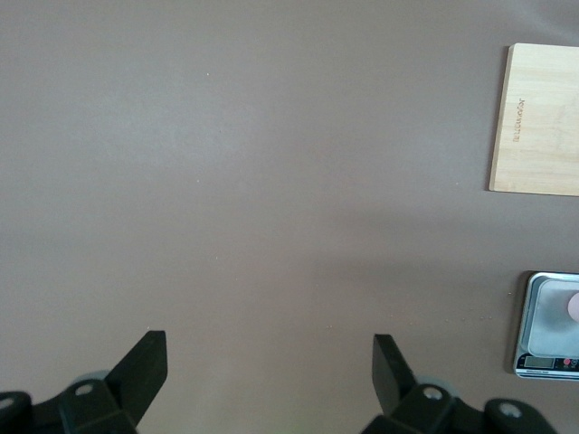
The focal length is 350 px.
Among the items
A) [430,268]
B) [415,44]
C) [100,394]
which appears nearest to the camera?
[100,394]

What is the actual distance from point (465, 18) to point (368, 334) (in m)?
0.567

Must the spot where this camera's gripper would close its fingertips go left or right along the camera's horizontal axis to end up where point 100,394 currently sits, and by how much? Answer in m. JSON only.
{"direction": "left", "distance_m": 0.048}

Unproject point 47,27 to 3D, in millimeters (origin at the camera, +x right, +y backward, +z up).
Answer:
(-394, -560, 311)

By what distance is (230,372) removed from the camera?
651 mm

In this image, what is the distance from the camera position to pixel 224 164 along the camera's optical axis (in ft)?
1.961

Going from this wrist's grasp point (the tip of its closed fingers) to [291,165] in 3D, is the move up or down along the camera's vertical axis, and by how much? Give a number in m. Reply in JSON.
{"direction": "up", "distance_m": 0.158}

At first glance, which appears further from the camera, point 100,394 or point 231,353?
point 231,353

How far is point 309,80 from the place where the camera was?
581 mm

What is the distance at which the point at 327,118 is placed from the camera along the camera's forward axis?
590 mm

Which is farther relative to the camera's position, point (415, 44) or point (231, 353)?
point (231, 353)

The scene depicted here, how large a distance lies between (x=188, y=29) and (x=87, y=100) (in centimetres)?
20.6

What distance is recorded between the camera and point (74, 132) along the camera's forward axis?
58.5 cm

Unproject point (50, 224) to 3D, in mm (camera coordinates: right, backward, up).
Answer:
(-422, -606, -7)

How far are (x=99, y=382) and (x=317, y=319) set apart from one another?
1.811 ft

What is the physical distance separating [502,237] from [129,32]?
2.386ft

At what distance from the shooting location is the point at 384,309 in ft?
2.101

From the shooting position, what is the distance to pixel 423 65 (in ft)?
1.908

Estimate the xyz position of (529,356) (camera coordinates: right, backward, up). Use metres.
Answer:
(0.432, -0.632, -0.247)

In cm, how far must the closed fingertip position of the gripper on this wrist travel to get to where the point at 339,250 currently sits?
46.9

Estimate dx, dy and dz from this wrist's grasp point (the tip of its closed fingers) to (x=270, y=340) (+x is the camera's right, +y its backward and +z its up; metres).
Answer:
(-0.029, -0.480, -0.158)

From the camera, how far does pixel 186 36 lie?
56.7cm

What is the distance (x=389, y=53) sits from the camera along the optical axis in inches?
22.74

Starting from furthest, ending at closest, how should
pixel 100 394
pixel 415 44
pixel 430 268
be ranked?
pixel 430 268 → pixel 415 44 → pixel 100 394

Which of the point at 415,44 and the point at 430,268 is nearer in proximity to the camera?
the point at 415,44

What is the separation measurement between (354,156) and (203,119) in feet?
0.862

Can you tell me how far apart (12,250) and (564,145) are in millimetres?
976
